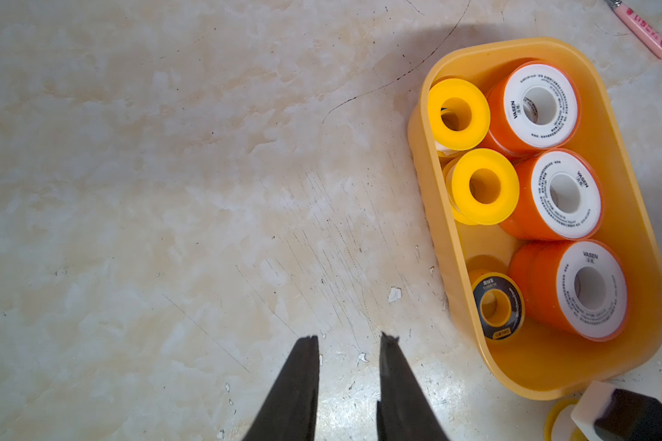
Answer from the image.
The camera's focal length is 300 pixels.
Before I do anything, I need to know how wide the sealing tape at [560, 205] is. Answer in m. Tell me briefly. Width-wise, the sealing tape at [560, 205] comes in at 0.068 meters.
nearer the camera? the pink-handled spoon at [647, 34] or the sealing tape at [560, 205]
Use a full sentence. Of the pink-handled spoon at [647, 34] and the sealing tape at [560, 205], the shallower in depth is the sealing tape.
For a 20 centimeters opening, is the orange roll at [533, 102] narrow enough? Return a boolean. true
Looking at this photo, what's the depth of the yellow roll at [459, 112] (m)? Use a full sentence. From the viewpoint of this photo, the yellow roll at [459, 112] is 0.256 meters away.
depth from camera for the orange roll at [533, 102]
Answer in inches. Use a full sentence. The camera is separated from the orange roll at [533, 102] by 10.1 inches.
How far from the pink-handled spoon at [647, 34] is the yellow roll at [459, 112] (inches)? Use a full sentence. The estimated distance from the pink-handled spoon at [647, 34] to the yellow roll at [459, 112] is 10.5 inches.
